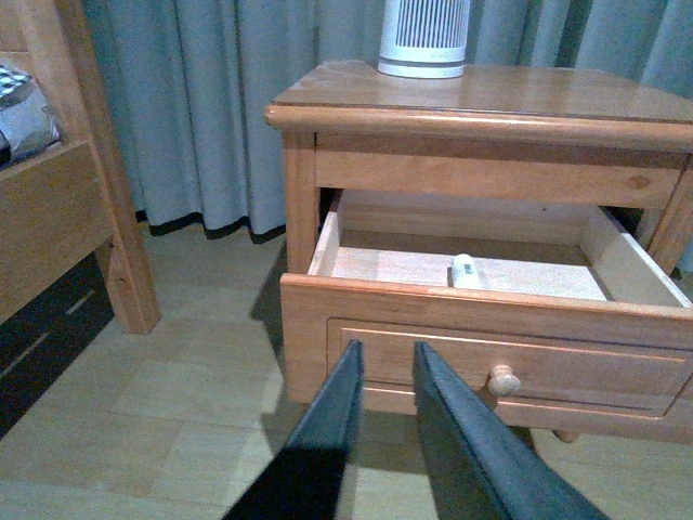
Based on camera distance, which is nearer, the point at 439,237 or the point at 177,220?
the point at 439,237

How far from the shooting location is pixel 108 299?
922 mm

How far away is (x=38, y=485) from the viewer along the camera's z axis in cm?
58.6

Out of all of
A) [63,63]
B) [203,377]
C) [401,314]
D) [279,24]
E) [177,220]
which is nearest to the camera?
[401,314]

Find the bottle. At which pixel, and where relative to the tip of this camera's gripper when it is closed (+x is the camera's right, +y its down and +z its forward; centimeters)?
(465, 272), offset (12.6, -1.4, 38.6)

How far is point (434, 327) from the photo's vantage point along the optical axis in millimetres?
341

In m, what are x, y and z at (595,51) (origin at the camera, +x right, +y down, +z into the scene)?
(0.484, -0.417, 0.832)

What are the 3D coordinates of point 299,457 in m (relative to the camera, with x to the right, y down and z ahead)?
(-0.007, 0.028, 0.064)

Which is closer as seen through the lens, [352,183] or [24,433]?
[352,183]

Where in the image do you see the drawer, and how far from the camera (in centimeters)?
[487, 341], 34.2 centimeters

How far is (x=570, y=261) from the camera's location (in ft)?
1.846

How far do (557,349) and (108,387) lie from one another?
0.713 metres

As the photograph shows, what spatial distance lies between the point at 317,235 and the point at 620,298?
1.152 ft

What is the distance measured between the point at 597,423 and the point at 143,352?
0.741 meters

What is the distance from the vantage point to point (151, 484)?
1.940 feet

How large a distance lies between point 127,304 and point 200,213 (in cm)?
49.1

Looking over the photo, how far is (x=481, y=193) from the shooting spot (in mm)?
467

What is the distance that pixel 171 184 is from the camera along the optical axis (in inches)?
44.59

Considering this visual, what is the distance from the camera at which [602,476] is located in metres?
0.615
